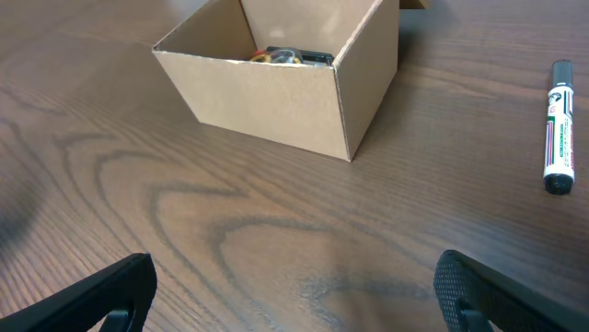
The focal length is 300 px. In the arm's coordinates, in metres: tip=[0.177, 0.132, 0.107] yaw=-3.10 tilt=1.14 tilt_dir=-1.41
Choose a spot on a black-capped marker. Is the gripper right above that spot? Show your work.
Black-capped marker: pixel (559, 162)
Where the gripper would land: below the image
Error right in the image ≈ 0.161 m
Error up in the image ≈ 0.098 m
Image right, in the arm's axes = (cos(yaw), sin(yaw)) = (cos(-3.10), sin(-3.10)) = (-0.999, -0.042)
Image up, in the arm's axes = (-sin(yaw), cos(yaw)) = (0.042, -0.999)
Move = error right × image right + error up × image up = 0.161 × (-0.999, -0.042) + 0.098 × (0.042, -0.999) = (-0.157, -0.105) m
Goal = tip + move = (0.177, 0.132) + (-0.157, -0.105) = (0.020, 0.027) m
Distance to move = √((-0.157)² + (-0.105)²) = 0.189 m
Lined up (within 0.02 m)? 0.189 ≥ 0.02, so no
